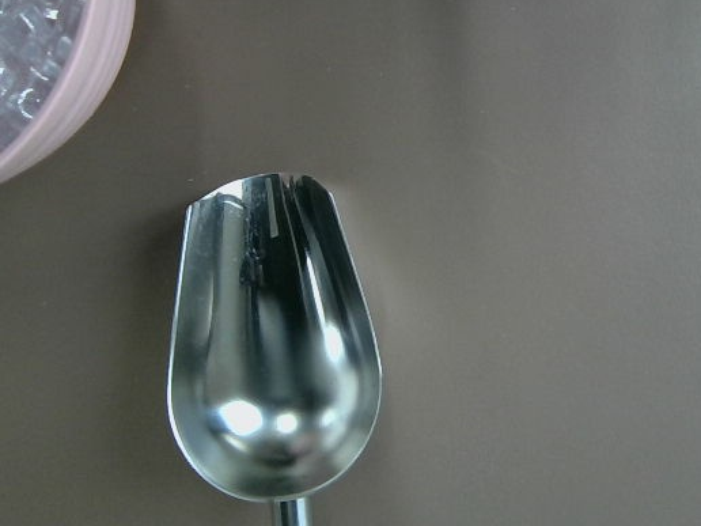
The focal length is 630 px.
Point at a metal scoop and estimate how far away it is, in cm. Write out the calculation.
Position in the image: (272, 337)
Opposite edges: (267, 500), (288, 176)
Apparent span = √((288 − 267)² + (500 − 176)²) = 325 px
Real span ≈ 14.7 cm
Distance from the camera = focal length × real span / apparent span = 630 × 14.7 / 325 = 28.5 cm
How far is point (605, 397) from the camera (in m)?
0.321
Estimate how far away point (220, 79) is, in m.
0.314
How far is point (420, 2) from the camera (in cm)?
31.2
